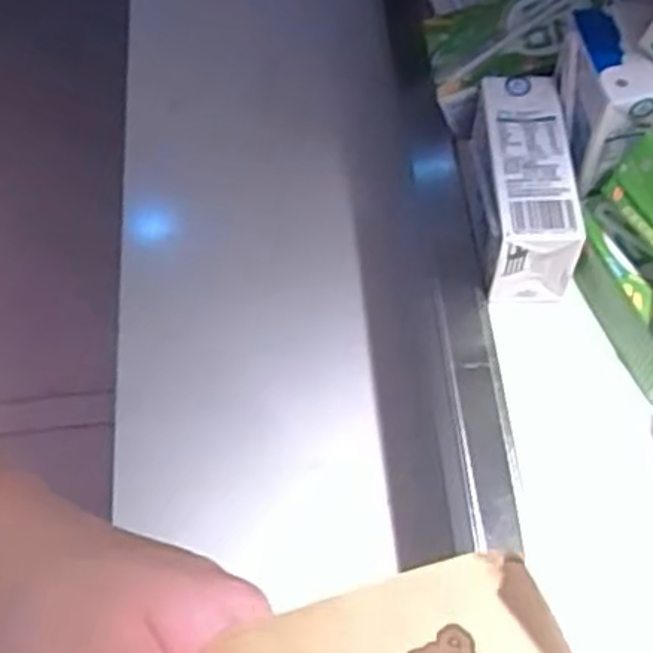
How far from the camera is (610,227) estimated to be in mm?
463

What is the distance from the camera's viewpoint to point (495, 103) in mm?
470

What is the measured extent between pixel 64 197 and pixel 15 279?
21.1 cm

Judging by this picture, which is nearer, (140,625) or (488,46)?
(140,625)

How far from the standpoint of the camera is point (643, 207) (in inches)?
16.70

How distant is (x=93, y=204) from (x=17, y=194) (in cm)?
17.8

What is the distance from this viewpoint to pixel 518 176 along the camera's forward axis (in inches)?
17.47

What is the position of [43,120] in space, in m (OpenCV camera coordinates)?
(-0.617, -0.454, 1.976)

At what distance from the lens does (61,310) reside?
6.599ft

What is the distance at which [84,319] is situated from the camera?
2.001 meters

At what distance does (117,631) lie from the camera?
0.838 ft

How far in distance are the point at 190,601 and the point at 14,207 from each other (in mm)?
1878

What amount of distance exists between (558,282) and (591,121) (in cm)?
8.5

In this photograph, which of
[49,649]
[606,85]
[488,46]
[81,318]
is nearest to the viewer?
[49,649]

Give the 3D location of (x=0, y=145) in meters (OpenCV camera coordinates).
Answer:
(-0.714, -0.400, 1.993)

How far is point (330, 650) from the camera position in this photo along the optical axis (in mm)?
259

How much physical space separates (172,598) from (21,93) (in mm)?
1910

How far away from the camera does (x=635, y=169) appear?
0.424m

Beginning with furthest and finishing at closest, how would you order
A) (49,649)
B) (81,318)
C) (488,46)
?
(81,318) → (488,46) → (49,649)

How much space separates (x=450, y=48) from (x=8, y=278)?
1.685m

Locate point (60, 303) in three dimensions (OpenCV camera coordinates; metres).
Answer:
(-0.582, -0.054, 2.006)

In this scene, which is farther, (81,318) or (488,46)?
(81,318)

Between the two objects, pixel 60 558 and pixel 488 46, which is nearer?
pixel 60 558
